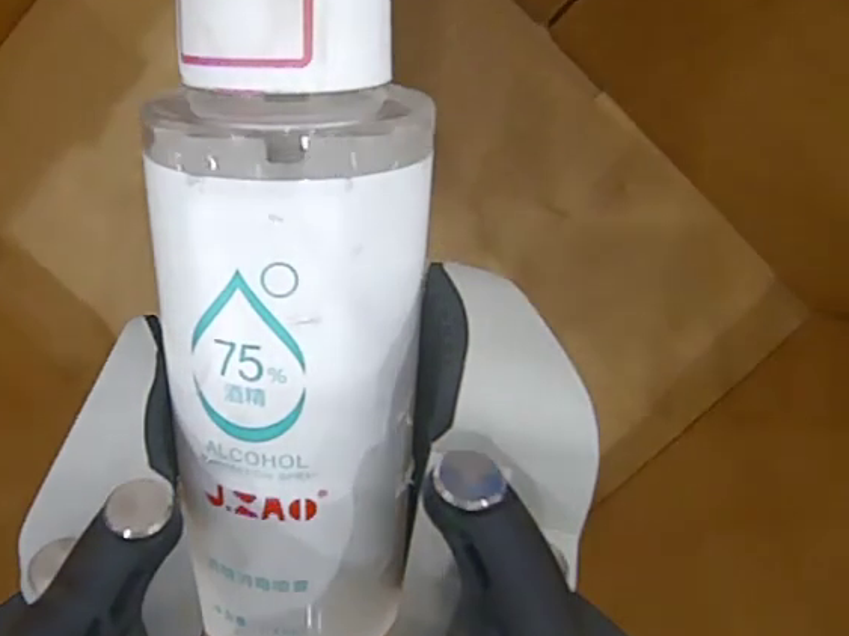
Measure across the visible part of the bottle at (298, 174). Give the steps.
Actual size ≈ 3.7 cm
Edge pixels: (145, 174), (430, 174)
Size in the image = 430 - 145 = 285 px
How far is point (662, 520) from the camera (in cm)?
25.3
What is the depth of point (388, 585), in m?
0.119
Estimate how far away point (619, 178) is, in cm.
25.8
